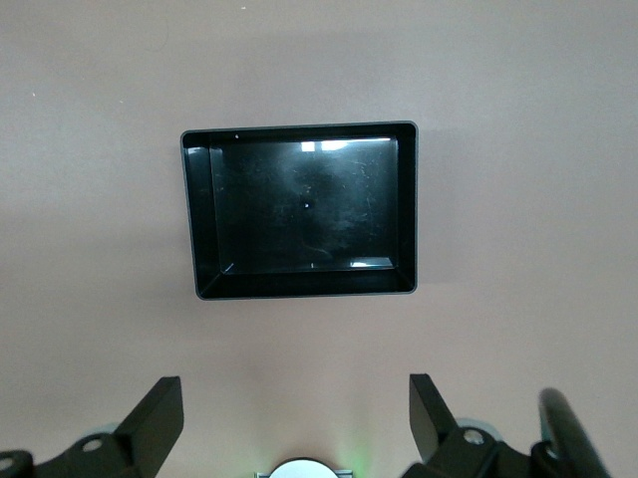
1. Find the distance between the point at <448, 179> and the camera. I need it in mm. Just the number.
617
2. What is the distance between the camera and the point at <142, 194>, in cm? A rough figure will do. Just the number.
64
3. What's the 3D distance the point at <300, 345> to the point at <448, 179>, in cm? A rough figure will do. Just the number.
37
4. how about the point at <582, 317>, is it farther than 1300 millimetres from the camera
Nope
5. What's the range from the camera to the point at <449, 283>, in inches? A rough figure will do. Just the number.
26
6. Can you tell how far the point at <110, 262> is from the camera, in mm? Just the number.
659
